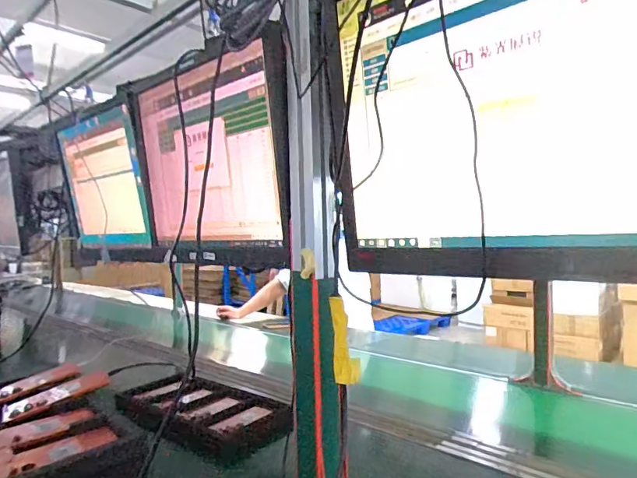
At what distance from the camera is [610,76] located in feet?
1.111

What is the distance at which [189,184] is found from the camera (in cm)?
67.0

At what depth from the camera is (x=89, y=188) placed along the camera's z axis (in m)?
0.973

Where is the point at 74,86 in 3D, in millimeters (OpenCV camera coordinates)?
(-1089, -679, 2010)

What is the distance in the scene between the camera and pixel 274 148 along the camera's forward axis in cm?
59.0

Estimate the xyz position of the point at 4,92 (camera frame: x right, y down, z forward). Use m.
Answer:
(-1.610, -0.752, 2.310)

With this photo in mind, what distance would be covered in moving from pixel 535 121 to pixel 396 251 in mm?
181

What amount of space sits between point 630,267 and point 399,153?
0.731 feet

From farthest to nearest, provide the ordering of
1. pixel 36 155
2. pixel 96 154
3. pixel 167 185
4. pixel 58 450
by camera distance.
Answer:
pixel 36 155 > pixel 96 154 > pixel 167 185 > pixel 58 450

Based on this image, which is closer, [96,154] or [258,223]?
[258,223]

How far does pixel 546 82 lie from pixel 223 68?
0.411 m

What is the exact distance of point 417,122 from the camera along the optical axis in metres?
0.444

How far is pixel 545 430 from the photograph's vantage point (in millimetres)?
1271

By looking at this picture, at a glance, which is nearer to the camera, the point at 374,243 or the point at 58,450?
the point at 374,243

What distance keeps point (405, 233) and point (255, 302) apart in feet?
6.149

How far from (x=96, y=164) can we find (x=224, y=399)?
68.2cm

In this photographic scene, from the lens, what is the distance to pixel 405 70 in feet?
1.478

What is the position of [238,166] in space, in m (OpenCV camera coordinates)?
(-0.115, -0.103, 0.647)

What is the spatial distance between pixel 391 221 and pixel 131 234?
2.449ft

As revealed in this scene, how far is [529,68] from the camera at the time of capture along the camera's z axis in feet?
1.218

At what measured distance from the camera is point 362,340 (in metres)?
2.140

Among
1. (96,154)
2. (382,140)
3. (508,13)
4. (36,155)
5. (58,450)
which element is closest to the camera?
(508,13)

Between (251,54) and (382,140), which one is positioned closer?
(382,140)
